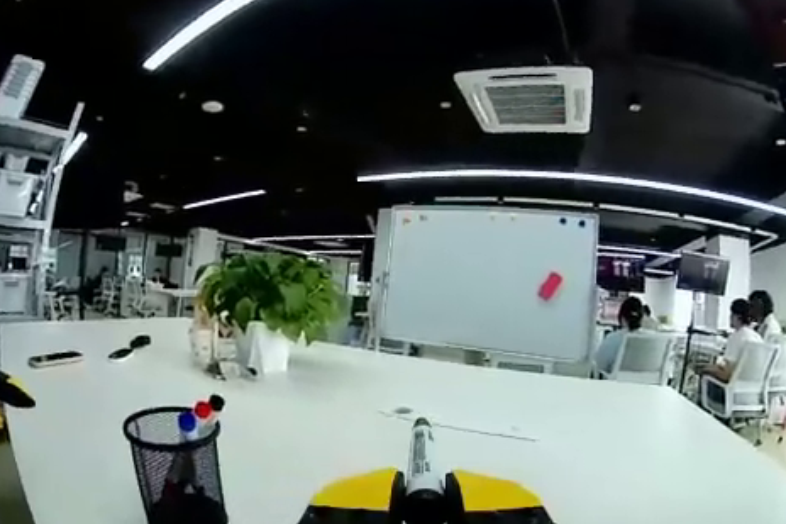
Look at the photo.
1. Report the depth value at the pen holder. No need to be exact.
21 cm
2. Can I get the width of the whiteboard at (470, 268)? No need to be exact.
58 cm
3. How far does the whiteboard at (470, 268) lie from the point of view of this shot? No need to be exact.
146 cm
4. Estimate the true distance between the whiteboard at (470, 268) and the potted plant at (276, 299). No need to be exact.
90 cm
